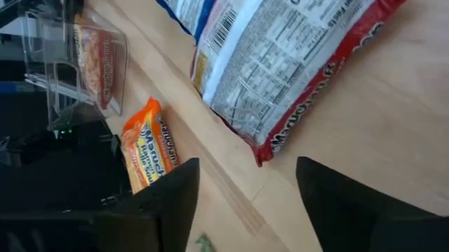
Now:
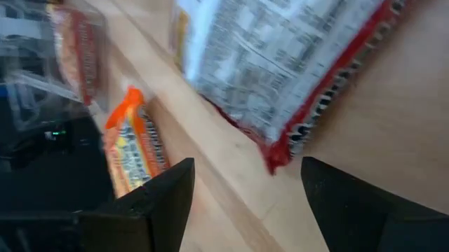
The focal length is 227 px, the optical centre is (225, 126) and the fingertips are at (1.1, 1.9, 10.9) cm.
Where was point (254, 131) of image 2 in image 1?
[248, 137]
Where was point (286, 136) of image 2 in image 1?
[269, 141]
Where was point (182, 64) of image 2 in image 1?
[202, 89]
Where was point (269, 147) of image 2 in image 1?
[258, 148]
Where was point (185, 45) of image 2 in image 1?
[204, 77]
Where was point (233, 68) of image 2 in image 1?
[237, 98]
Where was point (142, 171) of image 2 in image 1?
[158, 165]
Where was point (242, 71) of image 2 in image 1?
[242, 100]
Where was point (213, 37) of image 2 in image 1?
[225, 76]
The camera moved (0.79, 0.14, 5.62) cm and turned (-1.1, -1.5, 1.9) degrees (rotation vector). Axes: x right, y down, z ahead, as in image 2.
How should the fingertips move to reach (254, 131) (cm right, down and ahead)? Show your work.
Same point in image 1: (248, 137)
Lens distortion: small
With the camera's turn undone = (248, 137) rotated by (1.1, 1.5, -1.9) degrees = (254, 132)
Parallax in y = 132 - 131 = 1 px, too small to triangulate
Depth: about 10.7 cm
Right of the camera = (x - centre x) * depth / focal length = (254 - 225) * 10.7 / 227 = 1.4 cm
Down from the camera = (y - centre y) * depth / focal length = (131 - 126) * 10.7 / 227 = 0.2 cm
Offset = (right, down, depth) - fingertips = (1.4, 0.2, 10.7) - (1.1, 1.9, 10.9) = (0.3, -1.7, -0.2) cm
Between the fingers? maybe
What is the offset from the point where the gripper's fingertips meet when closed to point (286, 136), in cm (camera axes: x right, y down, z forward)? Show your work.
Same point in image 1: (269, 141)
Lens distortion: small, but the point shifts too little to triangulate reliably
Depth: about 9.9 cm
Right of the camera = (x - centre x) * depth / focal length = (286 - 225) * 9.9 / 227 = 2.7 cm
Down from the camera = (y - centre y) * depth / focal length = (136 - 126) * 9.9 / 227 = 0.4 cm
Offset = (right, down, depth) - fingertips = (2.7, 0.4, 9.9) - (1.1, 1.9, 10.9) = (1.6, -1.5, -1.0) cm
Between the fingers? maybe
